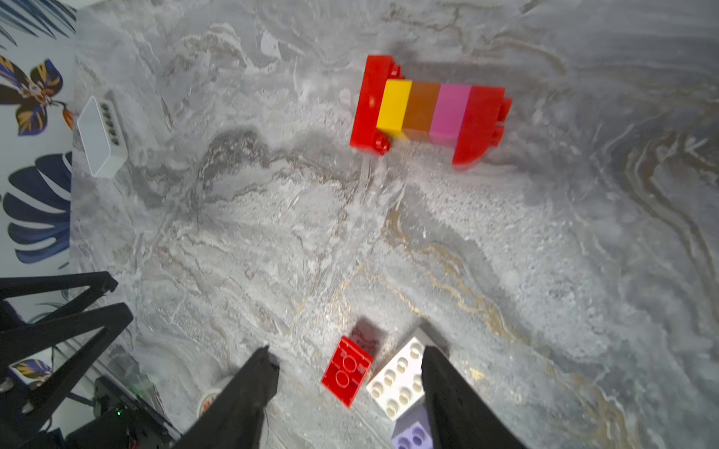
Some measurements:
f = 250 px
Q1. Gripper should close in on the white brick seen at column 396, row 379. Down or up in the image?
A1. down

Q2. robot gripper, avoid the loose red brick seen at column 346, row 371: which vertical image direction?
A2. up

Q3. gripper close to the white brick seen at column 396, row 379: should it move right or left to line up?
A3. right

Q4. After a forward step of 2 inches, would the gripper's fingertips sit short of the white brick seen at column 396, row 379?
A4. yes

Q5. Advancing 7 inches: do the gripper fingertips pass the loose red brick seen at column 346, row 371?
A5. yes

